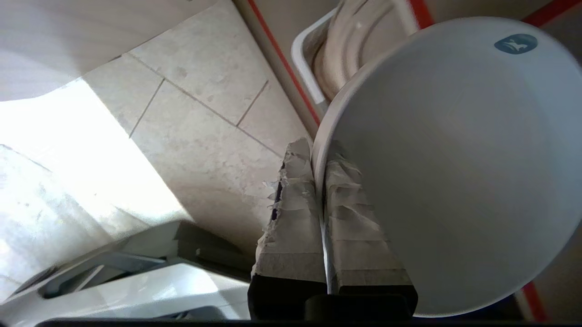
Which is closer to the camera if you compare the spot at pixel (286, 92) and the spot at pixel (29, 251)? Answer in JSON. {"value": "spot at pixel (286, 92)"}
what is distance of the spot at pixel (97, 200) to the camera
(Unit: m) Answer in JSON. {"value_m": 0.712}
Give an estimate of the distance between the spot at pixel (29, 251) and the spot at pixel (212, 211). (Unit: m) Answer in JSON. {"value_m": 0.469}
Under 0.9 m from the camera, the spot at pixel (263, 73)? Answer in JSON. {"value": true}
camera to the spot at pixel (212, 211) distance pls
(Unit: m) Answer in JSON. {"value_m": 0.741}
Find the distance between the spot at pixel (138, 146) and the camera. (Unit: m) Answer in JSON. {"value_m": 0.681}
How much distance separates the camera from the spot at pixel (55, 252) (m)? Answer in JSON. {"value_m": 0.742}
